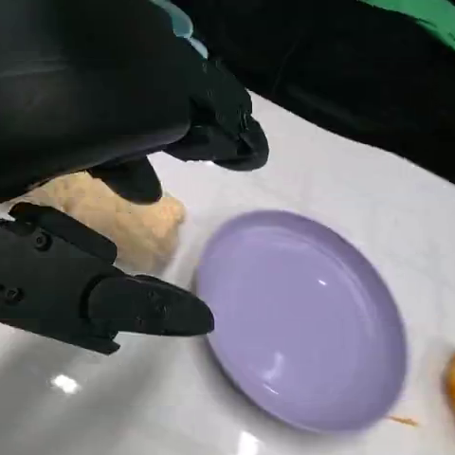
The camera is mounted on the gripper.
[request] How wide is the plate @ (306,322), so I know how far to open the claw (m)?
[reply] Just about 0.196 m.
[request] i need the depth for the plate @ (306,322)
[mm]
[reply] Roughly 332 mm.
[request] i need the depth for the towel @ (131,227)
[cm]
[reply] I'd estimate 29.8 cm.
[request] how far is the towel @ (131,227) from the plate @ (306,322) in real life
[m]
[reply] Estimated: 0.175 m.
